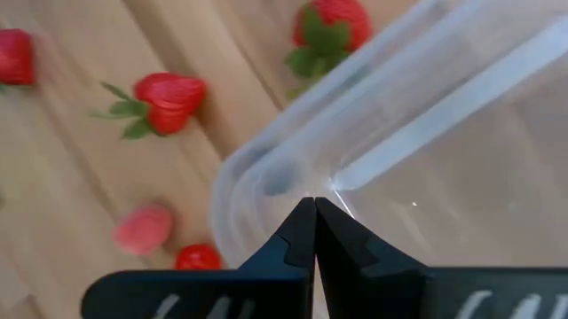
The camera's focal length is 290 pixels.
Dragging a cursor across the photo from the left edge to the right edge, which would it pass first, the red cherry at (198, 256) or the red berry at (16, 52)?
The red berry
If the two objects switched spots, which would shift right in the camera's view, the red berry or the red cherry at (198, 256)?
The red berry
